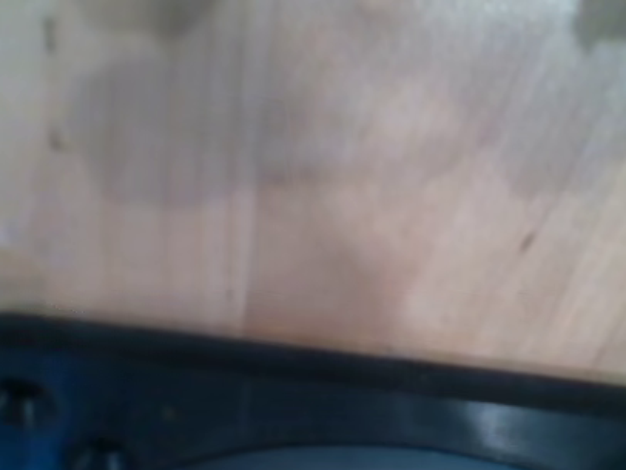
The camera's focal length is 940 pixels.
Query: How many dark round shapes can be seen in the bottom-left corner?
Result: There are two dark round shapes.
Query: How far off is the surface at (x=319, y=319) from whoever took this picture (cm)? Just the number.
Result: 13.0
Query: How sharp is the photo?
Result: Blurry and out of focus
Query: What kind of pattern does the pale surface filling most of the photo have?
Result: Streaky wood grain
